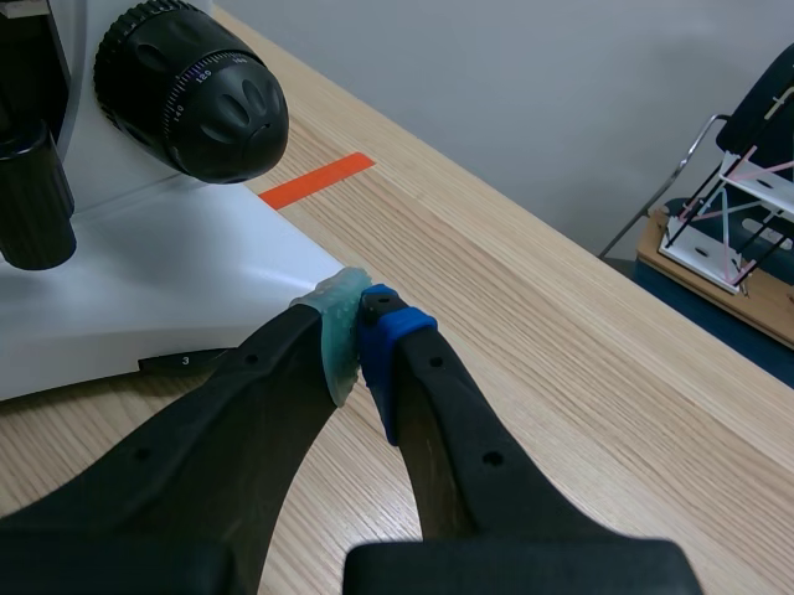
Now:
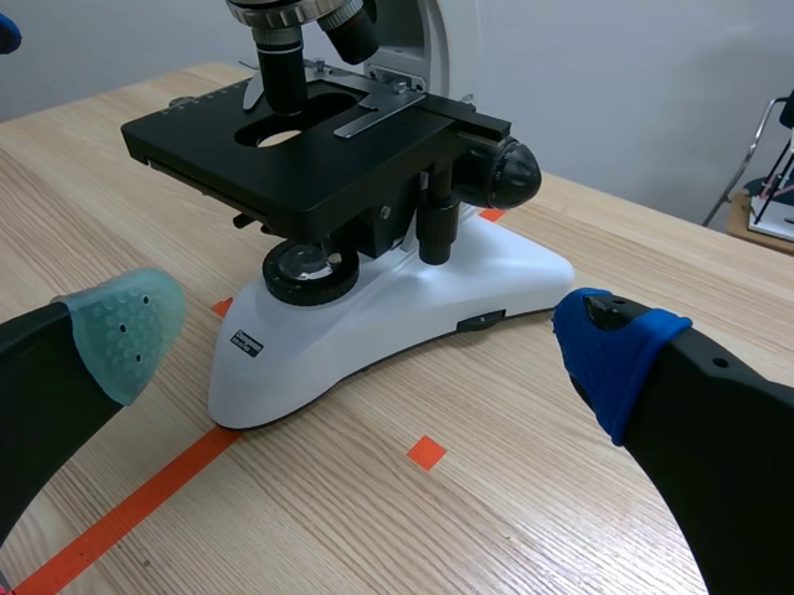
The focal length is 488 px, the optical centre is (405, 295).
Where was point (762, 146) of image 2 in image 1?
[692, 164]
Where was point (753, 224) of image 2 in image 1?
[664, 248]
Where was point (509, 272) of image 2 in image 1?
[244, 287]
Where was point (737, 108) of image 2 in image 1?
[678, 117]
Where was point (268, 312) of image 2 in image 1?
out of view
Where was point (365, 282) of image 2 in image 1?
out of view
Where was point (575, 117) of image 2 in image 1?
[511, 87]
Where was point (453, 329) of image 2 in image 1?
[134, 369]
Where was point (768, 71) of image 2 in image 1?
[716, 83]
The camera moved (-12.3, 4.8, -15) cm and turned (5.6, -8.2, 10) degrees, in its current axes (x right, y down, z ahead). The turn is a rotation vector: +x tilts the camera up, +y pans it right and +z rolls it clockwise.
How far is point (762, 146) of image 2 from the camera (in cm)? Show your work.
Same point in image 1: (692, 164)
Lens distortion: small
Without the rotation = (692, 164) rotated by (-5.6, 8.2, -10) degrees = (759, 147)
Parallax in x = 759 - 762 = -3 px, too small to triangulate
Estimated depth ~ 120.1 cm
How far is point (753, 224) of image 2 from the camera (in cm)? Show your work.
Same point in image 1: (664, 248)
Lens distortion: small
Without the rotation = (664, 248) rotated by (-5.6, 8.2, -10) degrees = (749, 239)
Parallax in y = 239 - 224 = 15 px
Pixels from centre = 239 - 295 = -56 px
Depth = (focal length * move down - pixels from centre * move ahead) / parallax = (488 * 4.8 - (-56) * (-15)) / 15 = (2342.4 - 840) / 15 = 1502.4 / 15 = 100.2 cm
